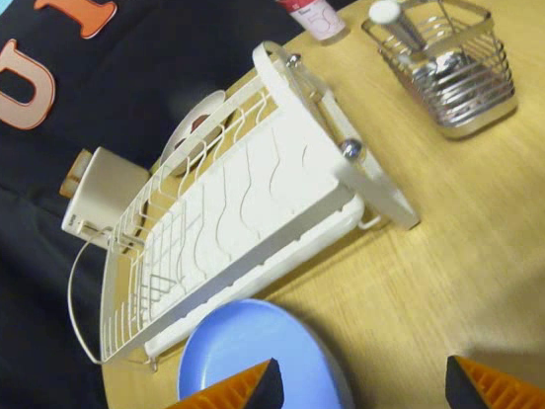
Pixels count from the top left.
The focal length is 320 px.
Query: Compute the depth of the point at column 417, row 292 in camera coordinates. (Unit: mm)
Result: Roughly 183 mm.
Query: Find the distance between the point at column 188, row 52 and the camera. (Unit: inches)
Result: The point at column 188, row 52 sits about 26.0 in away.
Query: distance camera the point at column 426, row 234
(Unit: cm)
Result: 19.9 cm, roughly.
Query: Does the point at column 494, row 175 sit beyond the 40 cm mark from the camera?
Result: Nope
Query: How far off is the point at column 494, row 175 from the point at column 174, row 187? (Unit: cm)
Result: Estimated: 52.4 cm.
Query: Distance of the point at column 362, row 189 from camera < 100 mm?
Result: Nope
